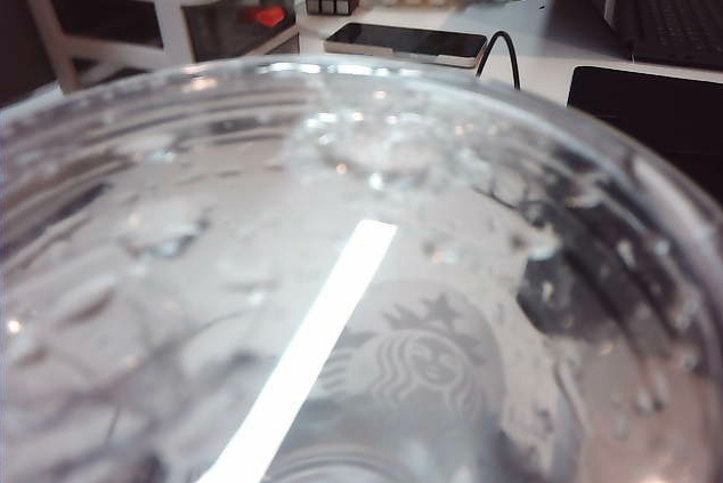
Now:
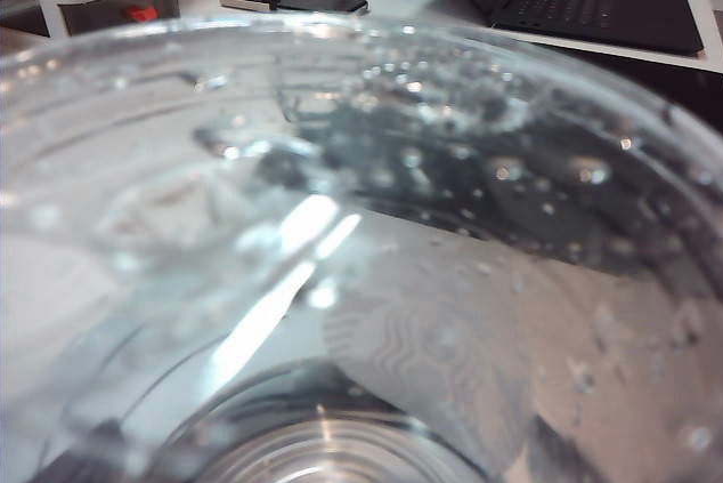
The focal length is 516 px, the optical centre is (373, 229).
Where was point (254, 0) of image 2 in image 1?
[366, 43]
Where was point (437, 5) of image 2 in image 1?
[555, 34]
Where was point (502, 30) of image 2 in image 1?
[646, 63]
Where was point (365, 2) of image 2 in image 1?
[484, 39]
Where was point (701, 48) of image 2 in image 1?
out of view
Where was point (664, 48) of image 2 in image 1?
out of view
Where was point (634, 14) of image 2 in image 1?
out of view
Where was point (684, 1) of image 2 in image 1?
out of view
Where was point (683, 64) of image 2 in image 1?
out of view
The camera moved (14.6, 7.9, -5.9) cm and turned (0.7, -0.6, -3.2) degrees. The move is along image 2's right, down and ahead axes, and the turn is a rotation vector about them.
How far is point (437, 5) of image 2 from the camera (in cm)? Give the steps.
Match in image 1: (555, 34)
Lens distortion: small
With the camera's turn undone = (555, 34) rotated by (-0.7, 0.6, 3.2) degrees = (571, 51)
Parallax in x = 571 − 437 = 134 px
Pixels from centre = 571 − 373 = 198 px
Depth = (focal length × move right − pixels from centre × move ahead) / parallax = (516 × 14.6 − 198 × (-5.9)) / 134 = (7533.6 − (-1168.2)) / 134 = 8701.8 / 134 = 64.9 cm
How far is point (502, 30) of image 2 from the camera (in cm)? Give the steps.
Match in image 1: (646, 63)
Lens distortion: small
With the camera's turn undone = (646, 63) rotated by (-0.7, 0.6, 3.2) degrees = (661, 85)
Parallax in x = 661 − 502 = 159 px
Pixels from centre = 661 − 373 = 288 px
Depth = (focal length × move right − pixels from centre × move ahead) / parallax = (516 × 14.6 − 288 × (-5.9)) / 159 = (7533.6 − (-1699.2)) / 159 = 9232.8 / 159 = 58.1 cm
